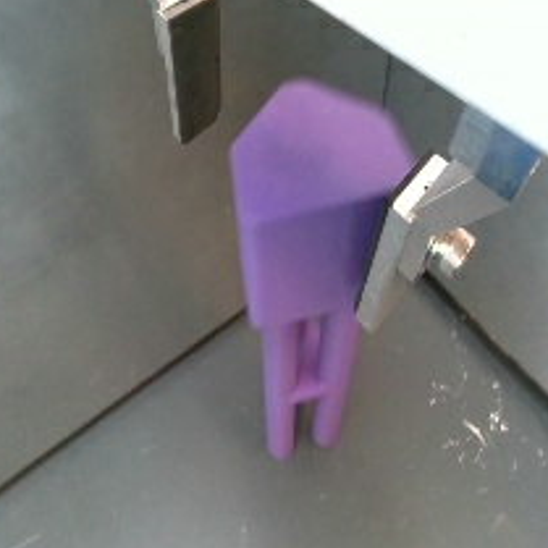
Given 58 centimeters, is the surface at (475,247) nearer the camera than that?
yep
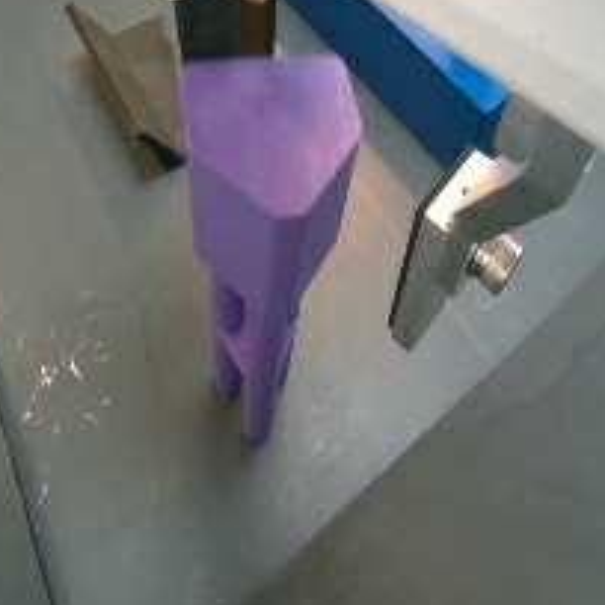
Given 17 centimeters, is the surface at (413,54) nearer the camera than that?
nope
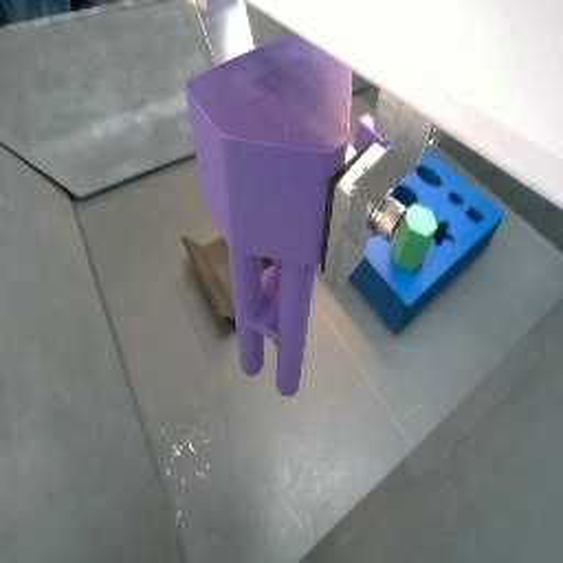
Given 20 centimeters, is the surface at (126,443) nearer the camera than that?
nope
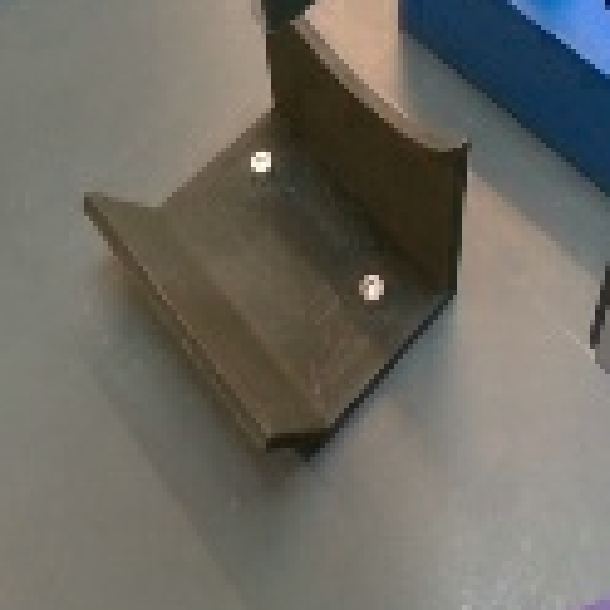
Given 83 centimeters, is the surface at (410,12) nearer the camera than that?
yep
